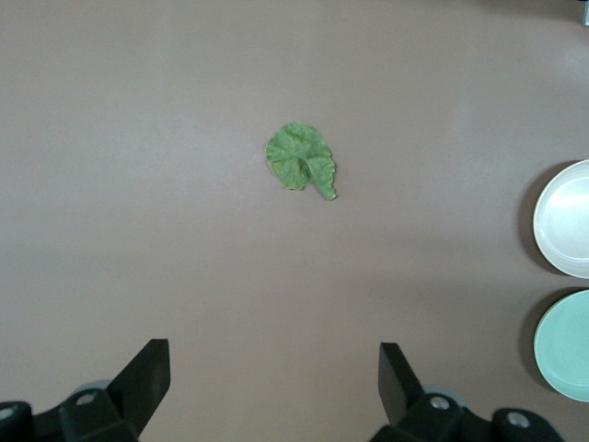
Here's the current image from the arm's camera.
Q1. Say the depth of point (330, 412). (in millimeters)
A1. 650 millimeters

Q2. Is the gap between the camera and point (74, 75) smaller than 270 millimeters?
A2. No

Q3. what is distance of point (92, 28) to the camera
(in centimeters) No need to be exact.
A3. 61 centimeters

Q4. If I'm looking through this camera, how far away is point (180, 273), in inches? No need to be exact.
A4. 25 inches

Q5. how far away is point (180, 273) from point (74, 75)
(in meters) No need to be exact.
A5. 0.40 meters

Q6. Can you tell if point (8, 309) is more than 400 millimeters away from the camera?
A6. Yes

